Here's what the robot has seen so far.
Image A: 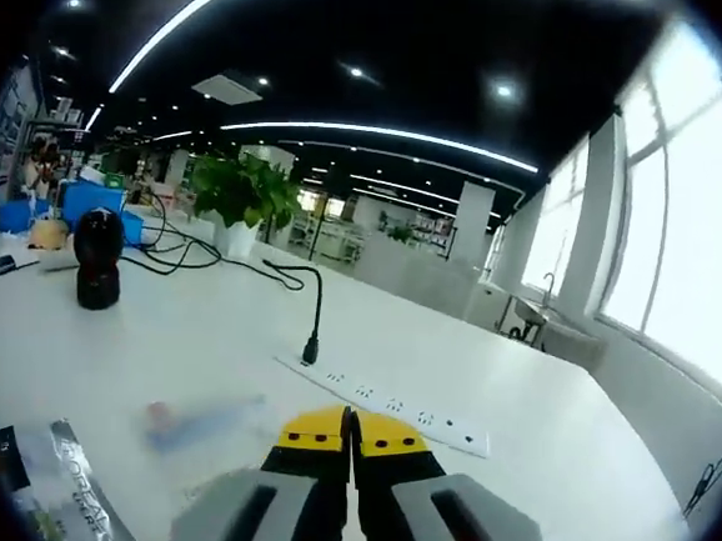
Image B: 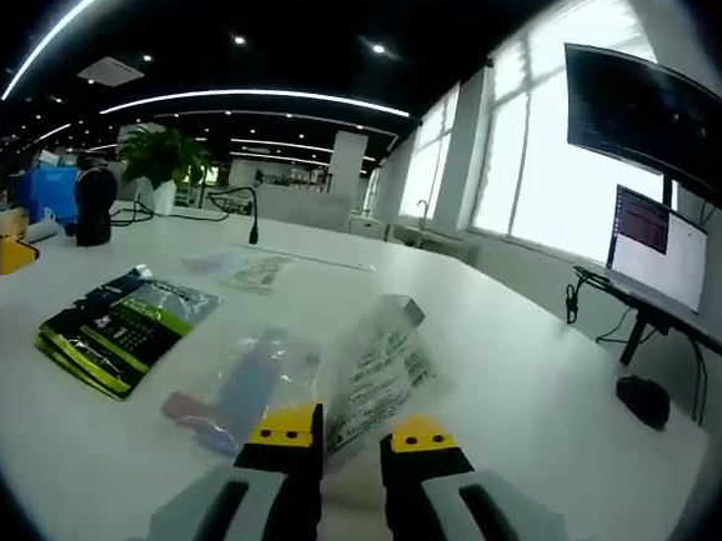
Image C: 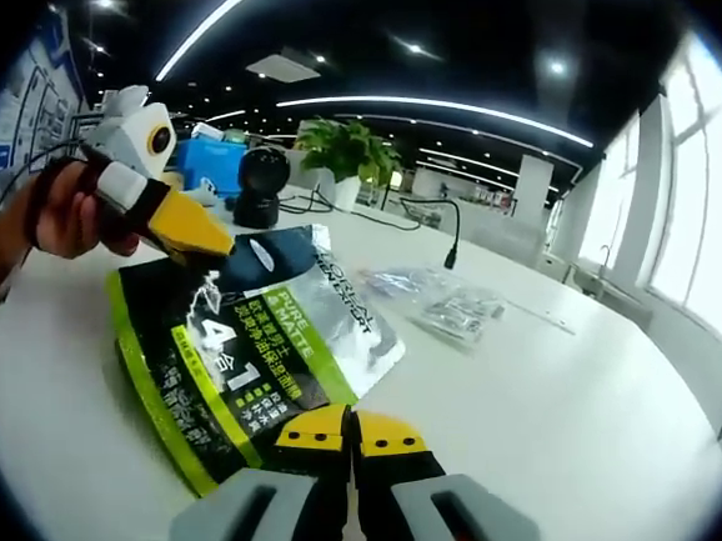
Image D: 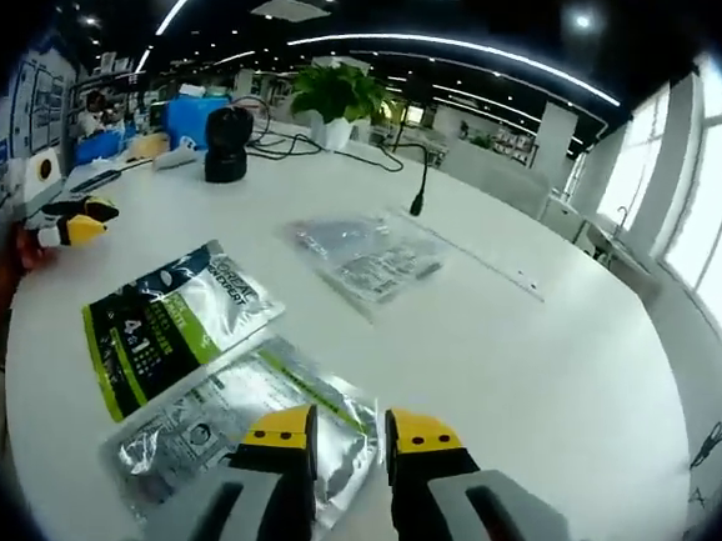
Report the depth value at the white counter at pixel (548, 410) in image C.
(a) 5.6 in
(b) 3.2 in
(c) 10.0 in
(a) 5.6 in
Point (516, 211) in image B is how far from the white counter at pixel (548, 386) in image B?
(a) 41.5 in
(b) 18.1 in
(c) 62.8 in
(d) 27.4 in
(c) 62.8 in
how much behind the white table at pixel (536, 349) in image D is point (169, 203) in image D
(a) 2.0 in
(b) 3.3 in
(b) 3.3 in
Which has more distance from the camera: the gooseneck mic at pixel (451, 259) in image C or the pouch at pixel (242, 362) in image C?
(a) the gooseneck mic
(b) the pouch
(a) the gooseneck mic
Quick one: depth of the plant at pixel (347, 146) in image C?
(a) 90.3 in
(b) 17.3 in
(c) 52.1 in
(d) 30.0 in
(d) 30.0 in
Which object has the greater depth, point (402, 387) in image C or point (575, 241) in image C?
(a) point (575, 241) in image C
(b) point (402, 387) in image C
(a) point (575, 241) in image C
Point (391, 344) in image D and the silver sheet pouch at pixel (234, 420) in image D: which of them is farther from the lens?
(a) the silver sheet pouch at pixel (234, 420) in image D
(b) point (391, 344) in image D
(b) point (391, 344) in image D
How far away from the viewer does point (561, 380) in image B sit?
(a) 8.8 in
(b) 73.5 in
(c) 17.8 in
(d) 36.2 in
(a) 8.8 in
